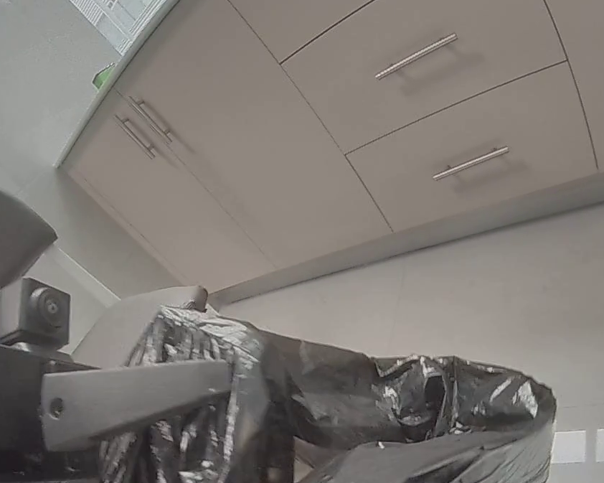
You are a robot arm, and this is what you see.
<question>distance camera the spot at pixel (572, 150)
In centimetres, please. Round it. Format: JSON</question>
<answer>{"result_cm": 60}</answer>
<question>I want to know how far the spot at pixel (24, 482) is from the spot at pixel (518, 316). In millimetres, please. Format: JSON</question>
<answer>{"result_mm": 735}</answer>
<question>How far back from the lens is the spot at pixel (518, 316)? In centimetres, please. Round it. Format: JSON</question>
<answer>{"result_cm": 63}</answer>
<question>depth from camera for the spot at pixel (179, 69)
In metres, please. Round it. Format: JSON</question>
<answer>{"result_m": 0.76}</answer>
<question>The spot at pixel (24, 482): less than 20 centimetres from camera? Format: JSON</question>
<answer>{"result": true}</answer>
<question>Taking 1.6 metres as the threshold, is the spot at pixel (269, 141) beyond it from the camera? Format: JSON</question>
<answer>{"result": false}</answer>
